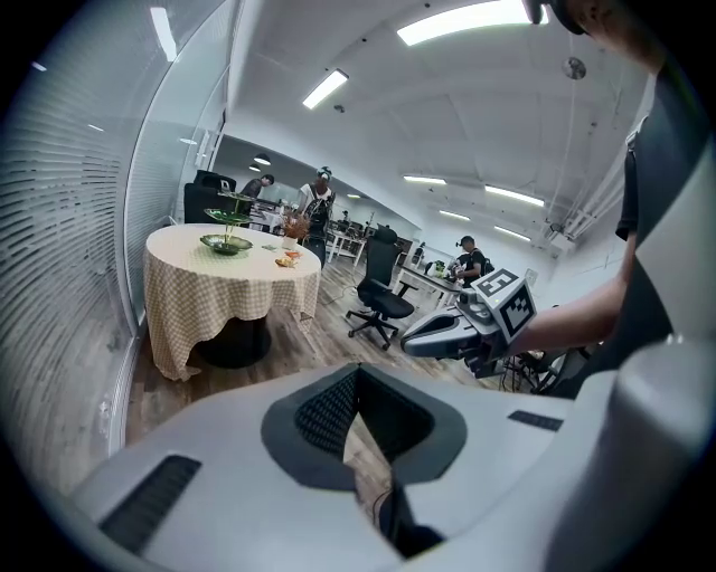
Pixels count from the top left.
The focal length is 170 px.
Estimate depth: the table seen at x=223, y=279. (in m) 0.49
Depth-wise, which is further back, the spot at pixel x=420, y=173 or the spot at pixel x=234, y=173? spot at pixel x=420, y=173
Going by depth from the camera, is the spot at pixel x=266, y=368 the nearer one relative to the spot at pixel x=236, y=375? No
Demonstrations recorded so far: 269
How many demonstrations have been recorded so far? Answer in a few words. 269 demonstrations
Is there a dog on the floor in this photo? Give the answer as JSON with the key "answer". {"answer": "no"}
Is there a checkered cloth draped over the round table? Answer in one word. Yes
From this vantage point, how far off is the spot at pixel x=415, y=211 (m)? 5.69
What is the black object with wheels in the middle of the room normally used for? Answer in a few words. Sitting on at a desk
